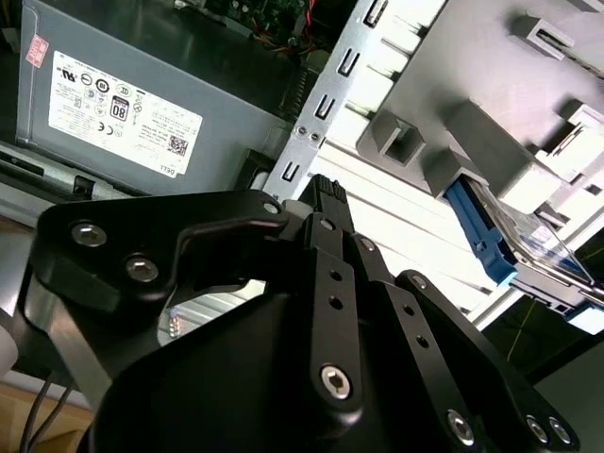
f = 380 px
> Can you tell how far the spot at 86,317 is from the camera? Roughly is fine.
The depth of the spot at 86,317 is 0.07 metres.
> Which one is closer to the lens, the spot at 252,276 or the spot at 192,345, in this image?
In the depth comparison of the spot at 252,276 and the spot at 192,345, the closer one is the spot at 192,345.
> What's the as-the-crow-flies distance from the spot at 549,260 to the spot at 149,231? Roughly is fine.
The distance from the spot at 549,260 to the spot at 149,231 is 0.28 metres.
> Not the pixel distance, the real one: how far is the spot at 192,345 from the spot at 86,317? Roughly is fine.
The spot at 86,317 lies at a distance from the spot at 192,345 of about 0.02 metres.
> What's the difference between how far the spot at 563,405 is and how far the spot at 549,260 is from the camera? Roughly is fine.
The distance from the camera to the spot at 563,405 exceeds that to the spot at 549,260 by 1.36 metres.
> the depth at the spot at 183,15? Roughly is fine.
Looking through the camera, the spot at 183,15 is about 0.27 metres away.
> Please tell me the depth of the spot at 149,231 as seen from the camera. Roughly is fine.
The spot at 149,231 has a depth from the camera of 0.08 metres.
